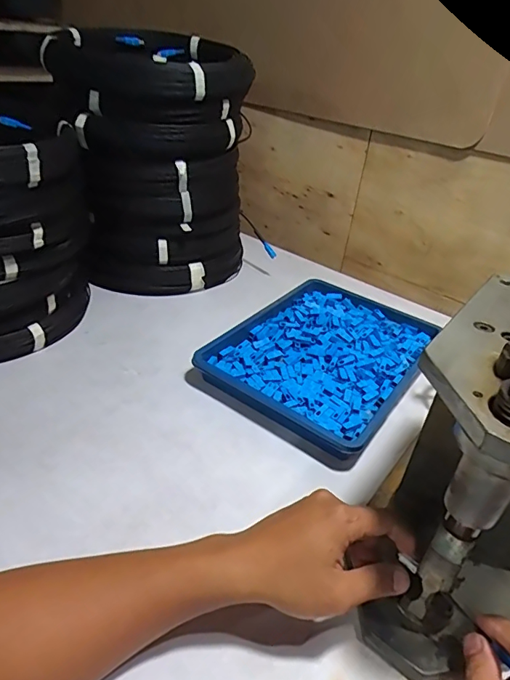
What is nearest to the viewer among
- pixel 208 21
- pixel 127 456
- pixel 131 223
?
pixel 127 456

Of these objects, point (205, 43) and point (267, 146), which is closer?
point (205, 43)

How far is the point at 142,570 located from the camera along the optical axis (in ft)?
1.07

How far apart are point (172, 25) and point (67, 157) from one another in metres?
0.47

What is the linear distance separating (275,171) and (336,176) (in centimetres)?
15.6

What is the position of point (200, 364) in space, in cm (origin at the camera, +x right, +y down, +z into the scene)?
(-6.9, 3.1, 59.8)

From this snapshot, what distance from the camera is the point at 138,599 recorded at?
31.6cm

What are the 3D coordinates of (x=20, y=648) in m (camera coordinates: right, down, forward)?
(-0.144, 0.189, 0.287)

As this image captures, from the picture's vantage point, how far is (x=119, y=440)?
1.664 feet

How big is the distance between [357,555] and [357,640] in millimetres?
64

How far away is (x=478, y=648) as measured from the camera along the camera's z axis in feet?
1.05

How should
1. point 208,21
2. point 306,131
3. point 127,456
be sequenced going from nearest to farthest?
point 127,456 < point 208,21 < point 306,131

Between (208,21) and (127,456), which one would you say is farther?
(208,21)

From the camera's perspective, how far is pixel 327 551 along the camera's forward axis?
33.3 cm

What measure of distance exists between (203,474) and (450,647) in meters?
0.26

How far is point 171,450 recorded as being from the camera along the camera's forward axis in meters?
0.51

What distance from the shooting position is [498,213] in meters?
0.80

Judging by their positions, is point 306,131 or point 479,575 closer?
point 479,575

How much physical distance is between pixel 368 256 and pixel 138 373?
1.906 ft

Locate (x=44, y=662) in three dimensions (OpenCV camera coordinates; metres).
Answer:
(-0.130, 0.200, 0.290)

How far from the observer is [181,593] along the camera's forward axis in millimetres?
322

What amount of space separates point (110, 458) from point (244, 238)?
532 millimetres

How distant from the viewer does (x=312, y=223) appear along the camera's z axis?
3.418 ft
